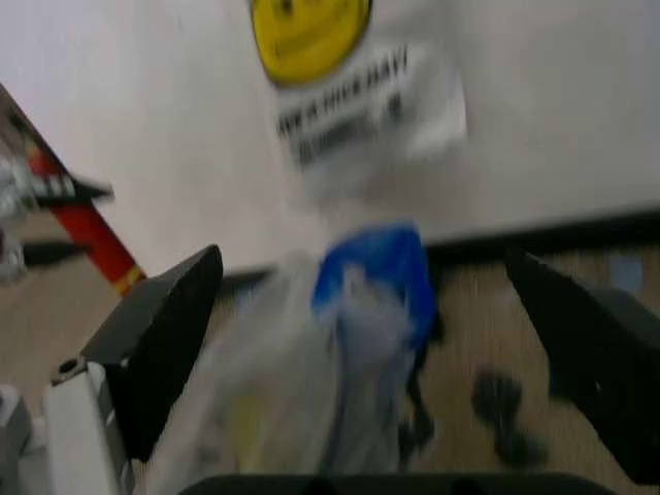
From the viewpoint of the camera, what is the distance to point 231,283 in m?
0.791

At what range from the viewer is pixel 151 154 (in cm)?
69.2

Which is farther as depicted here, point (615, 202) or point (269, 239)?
point (269, 239)

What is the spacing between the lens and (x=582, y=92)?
0.388m

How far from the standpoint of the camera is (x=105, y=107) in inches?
26.59

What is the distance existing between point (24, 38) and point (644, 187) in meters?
1.067

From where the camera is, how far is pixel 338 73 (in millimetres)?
431

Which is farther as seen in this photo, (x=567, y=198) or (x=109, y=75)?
(x=109, y=75)

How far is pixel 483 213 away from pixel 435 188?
0.298 ft

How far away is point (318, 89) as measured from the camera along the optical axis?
43.8cm

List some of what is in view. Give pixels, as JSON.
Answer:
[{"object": "garbage bag", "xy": [356, 330]}]

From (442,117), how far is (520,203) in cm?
15.3

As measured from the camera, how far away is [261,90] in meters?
0.462

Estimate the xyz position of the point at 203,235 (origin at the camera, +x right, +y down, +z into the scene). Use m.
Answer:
(-0.279, -0.021, 0.752)

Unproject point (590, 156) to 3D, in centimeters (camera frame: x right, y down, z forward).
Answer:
(33.0, -8.6, 41.6)

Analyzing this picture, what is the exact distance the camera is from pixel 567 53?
1.234ft

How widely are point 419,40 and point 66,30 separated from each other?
2.115 ft

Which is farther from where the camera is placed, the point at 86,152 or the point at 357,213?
the point at 86,152
